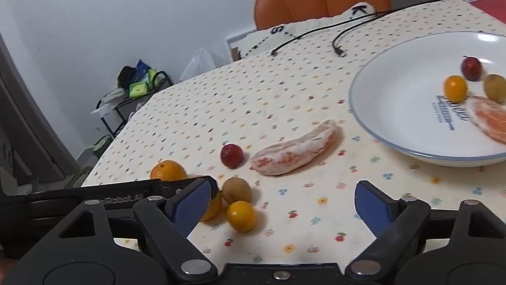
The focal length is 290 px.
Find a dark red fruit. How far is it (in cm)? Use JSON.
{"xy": [231, 155], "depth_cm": 29.2}
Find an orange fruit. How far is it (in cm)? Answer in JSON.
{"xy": [239, 214], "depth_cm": 21.1}
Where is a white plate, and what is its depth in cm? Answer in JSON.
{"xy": [394, 95], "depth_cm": 28.1}
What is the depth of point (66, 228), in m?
0.064
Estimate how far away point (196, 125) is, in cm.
41.4
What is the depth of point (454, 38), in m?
0.283
